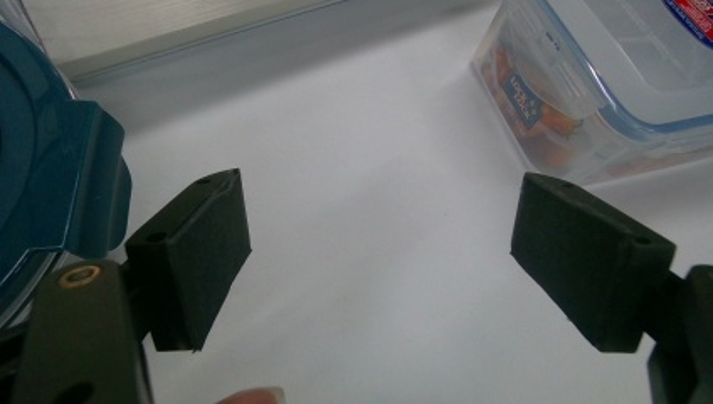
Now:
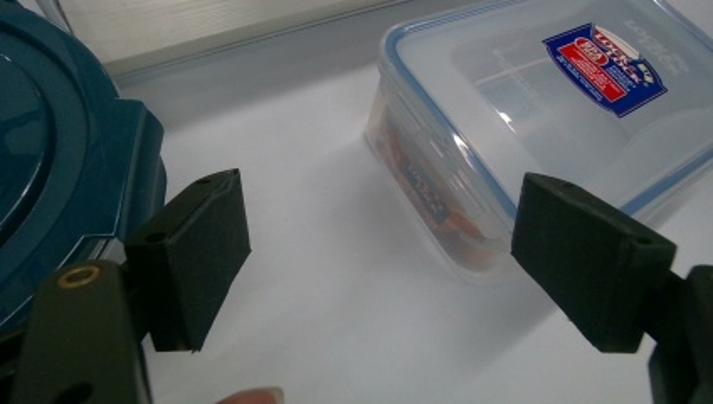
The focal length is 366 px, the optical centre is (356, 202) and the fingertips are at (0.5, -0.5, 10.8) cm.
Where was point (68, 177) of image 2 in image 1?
[13, 186]
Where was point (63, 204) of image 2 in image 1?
[6, 216]
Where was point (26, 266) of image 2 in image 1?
out of view
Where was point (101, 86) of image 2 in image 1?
[53, 88]
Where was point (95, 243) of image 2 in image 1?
[43, 256]
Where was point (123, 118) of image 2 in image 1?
[75, 121]
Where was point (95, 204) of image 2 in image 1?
[42, 214]
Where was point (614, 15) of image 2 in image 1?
out of view
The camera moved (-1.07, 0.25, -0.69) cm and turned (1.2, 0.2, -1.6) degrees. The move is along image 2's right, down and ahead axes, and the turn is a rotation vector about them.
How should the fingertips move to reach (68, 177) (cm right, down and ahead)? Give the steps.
In image 1: (13, 186)
Lens distortion: small
Without the rotation = (13, 186) rotated by (-1.2, -0.2, 1.6) degrees = (11, 184)
Shift in x = 11 - 68 = -57 px
Pixels from centre = 11 - 356 = -345 px
Depth = (focal length * move right - pixels from centre * move ahead) / shift = (366 * (-1.07) - (-345) * (-0.69)) / (-57) = (-391.62 - 238.05) / (-57) = -629.67 / (-57) = 11.0 cm
Right of the camera ≈ -8.8 cm
Down from the camera ≈ -0.8 cm
Offset = (right, down, depth) - fingertips = (-8.8, -0.8, 11.0) - (0.5, -0.5, 10.8) = (-9.3, -0.3, 0.2) cm
Between the fingers? no
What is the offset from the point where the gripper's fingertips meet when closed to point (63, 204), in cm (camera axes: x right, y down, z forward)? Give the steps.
In image 1: (6, 216)
Lens distortion: small
Without the rotation = (6, 216) rotated by (-1.2, -0.2, 1.6) degrees = (3, 214)
Shift in x = 3 - 63 = -60 px
Pixels from centre = 3 - 356 = -353 px
Depth = (focal length * move right - pixels from centre * move ahead) / shift = (366 * (-1.07) - (-353) * (-0.69)) / (-60) = (-391.62 - 243.57) / (-60) = -635.19 / (-60) = 10.6 cm
Right of the camera = (x - centre x) * depth / focal length = (63 - 356) * 10.6 / 366 = -8.5 cm
Down from the camera = (y - centre y) * depth / focal length = (204 - 202) * 10.6 / 366 = 0.1 cm
Offset = (right, down, depth) - fingertips = (-8.5, 0.1, 10.6) - (0.5, -0.5, 10.8) = (-9.0, 0.6, -0.2) cm
Between the fingers? no
